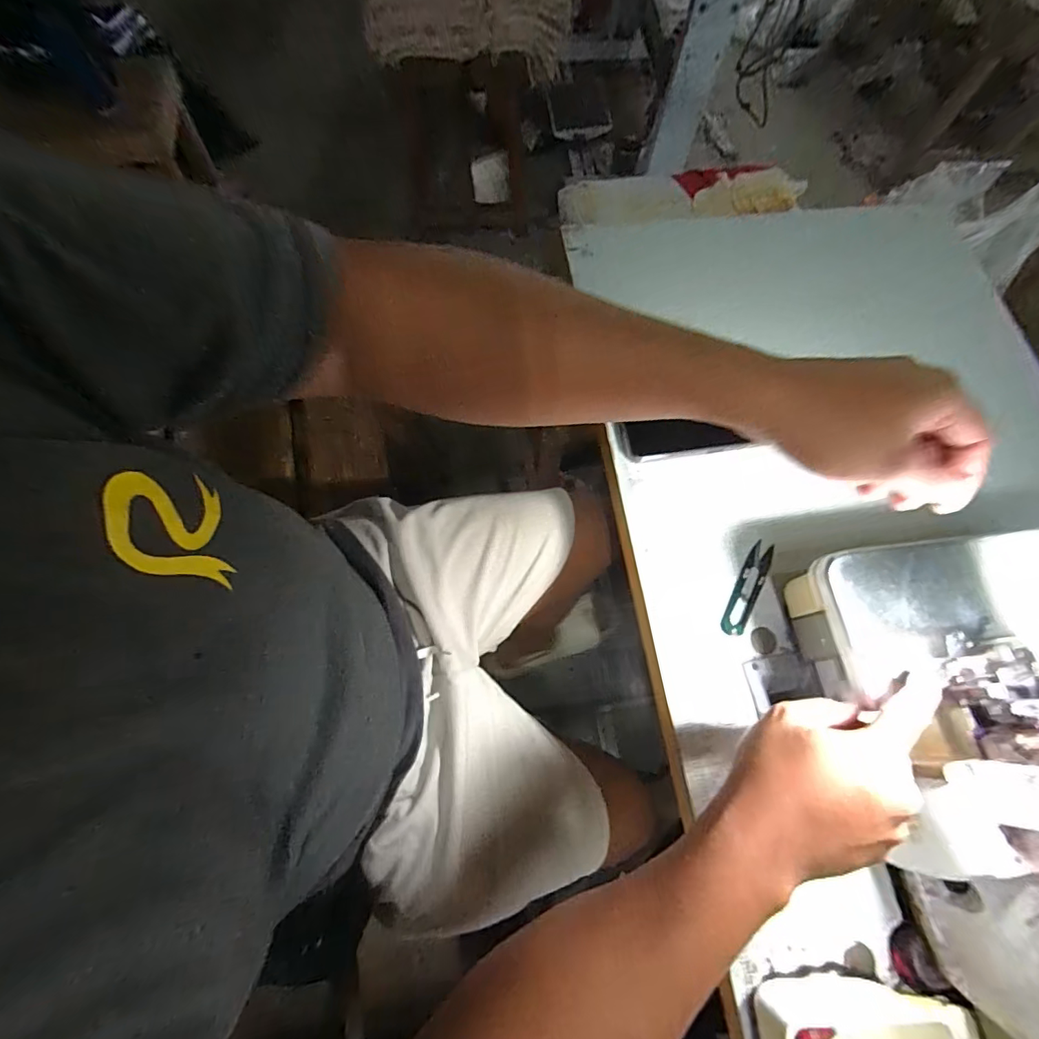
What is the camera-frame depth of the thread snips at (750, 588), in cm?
47.1
